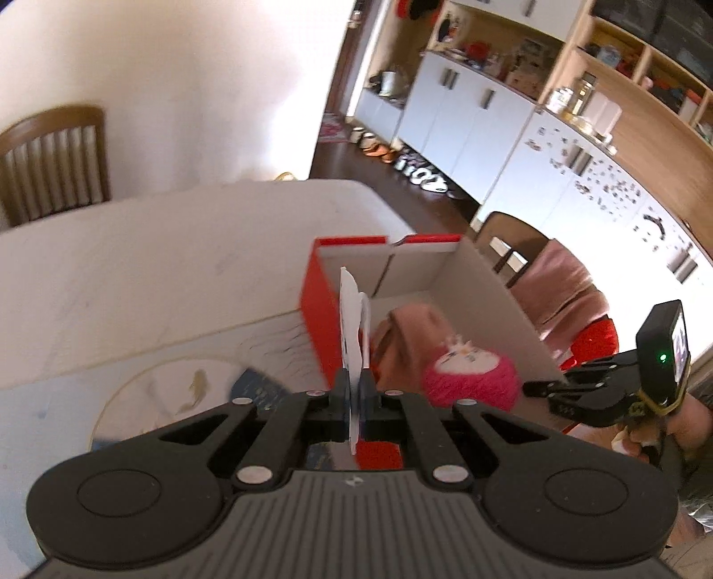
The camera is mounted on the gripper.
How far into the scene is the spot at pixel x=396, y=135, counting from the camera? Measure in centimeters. 243.0 cm
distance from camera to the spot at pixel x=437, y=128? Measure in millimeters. 2080 mm
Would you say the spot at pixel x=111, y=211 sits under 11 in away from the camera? No
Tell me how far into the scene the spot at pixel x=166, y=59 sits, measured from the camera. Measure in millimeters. 706 mm
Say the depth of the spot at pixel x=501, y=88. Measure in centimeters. 157.0 cm
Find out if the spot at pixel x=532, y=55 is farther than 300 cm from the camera No
